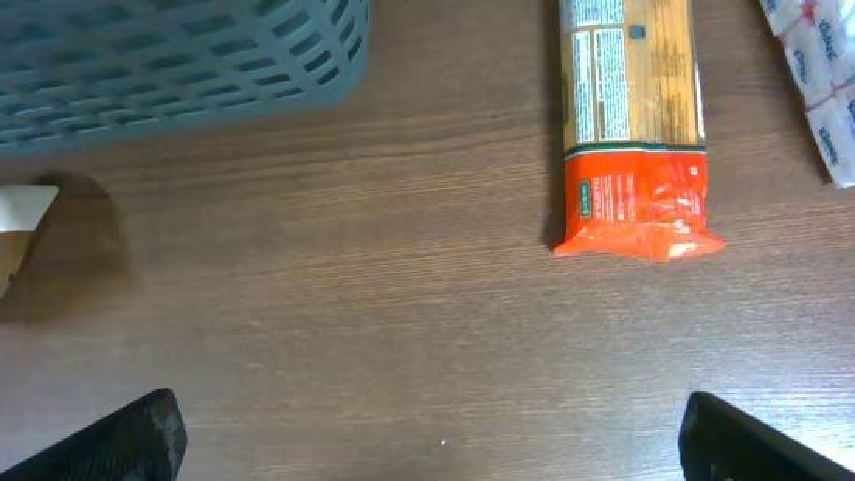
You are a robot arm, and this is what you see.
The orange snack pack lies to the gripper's right.
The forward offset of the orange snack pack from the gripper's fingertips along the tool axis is 0.233 m.
